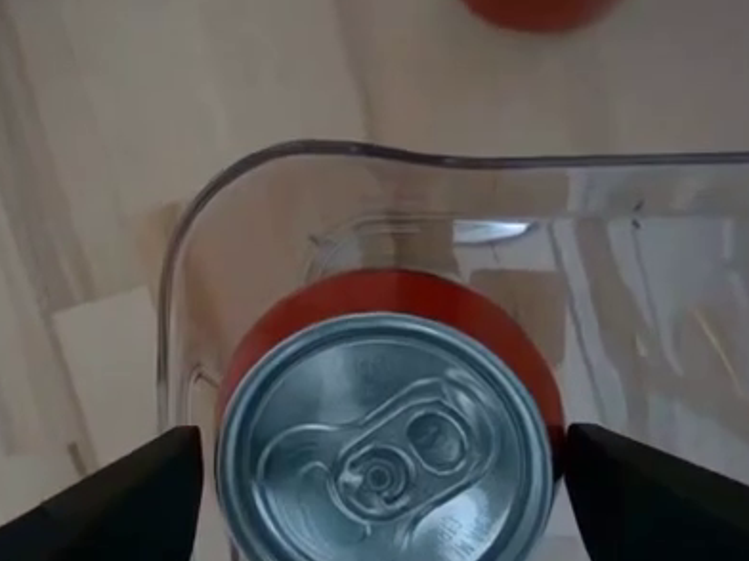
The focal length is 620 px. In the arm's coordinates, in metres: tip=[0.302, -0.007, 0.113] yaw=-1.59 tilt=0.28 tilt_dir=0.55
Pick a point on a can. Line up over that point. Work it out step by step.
Can: pixel (385, 468)
Where the gripper would land: (377, 455)
Error right in the image ≈ 0.002 m
Error up in the image ≈ 0.001 m
Image right, in the arm's axes = (cos(yaw), sin(yaw)) = (cos(-1.59), sin(-1.59)) = (-0.019, -1.000)
Image up, in the arm's axes = (-sin(yaw), cos(yaw)) = (1.000, -0.019)
Move = error right × image right + error up × image up = 0.002 × (-0.019, -1.000) + 0.001 × (1.000, -0.019) = (0.001, -0.002) m
Target = tip + move = (0.302, -0.007) + (0.001, -0.002) = (0.303, -0.009) m
Length of the move = √(0.001² + (-0.002)²) = 0.002 m
Lined up before moving (within 0.02 m)? 0.002 < 0.02, so yes
